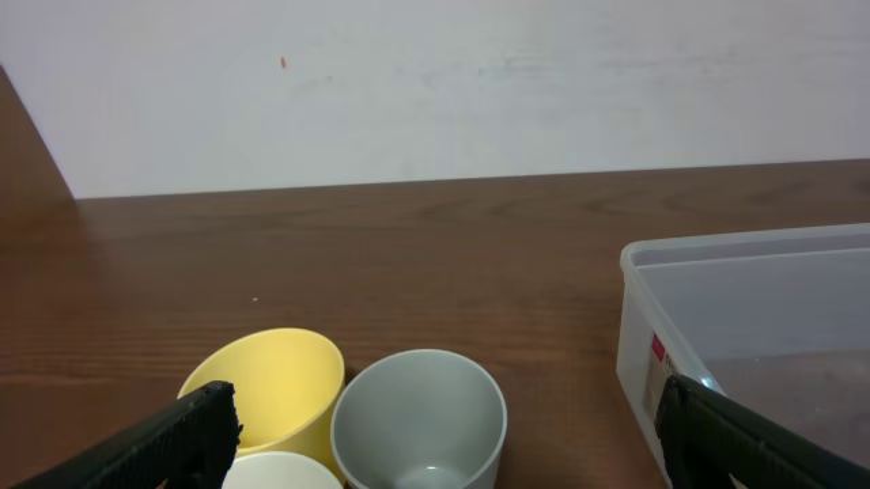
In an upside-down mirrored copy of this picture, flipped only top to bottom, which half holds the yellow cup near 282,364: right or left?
left
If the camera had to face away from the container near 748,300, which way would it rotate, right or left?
left
